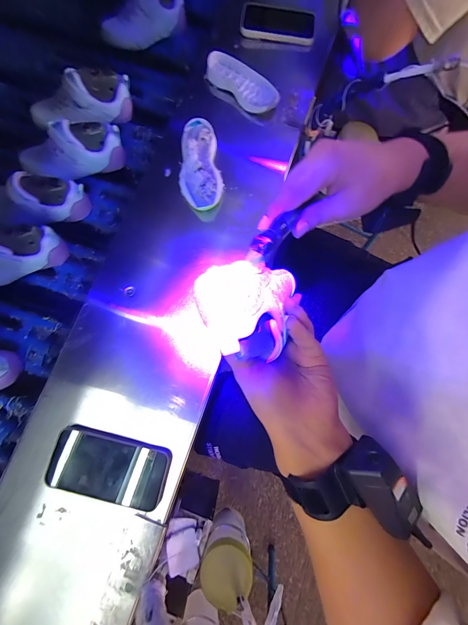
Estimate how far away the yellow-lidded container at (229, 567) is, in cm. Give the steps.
Edge pixels: (227, 508), (227, 613)
Real size parallel to the image plane ≈ 17.1 cm
Apparent size = 613 − 508 = 105 px
Focal length ≈ 260 px
Distance from the camera = focal length × real size ÷ apparent size = 260 × 17.1 ÷ 105 = 42.3 cm
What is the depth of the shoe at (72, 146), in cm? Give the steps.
Edge pixels: (19, 154), (125, 164)
Real size parallel to the image plane ≈ 19.5 cm
Apparent size = √((125 − 19)² + (164 − 154)²) = 106 px
Distance from the camera = focal length × real size ÷ apparent size = 260 × 19.5 ÷ 106 = 47.8 cm
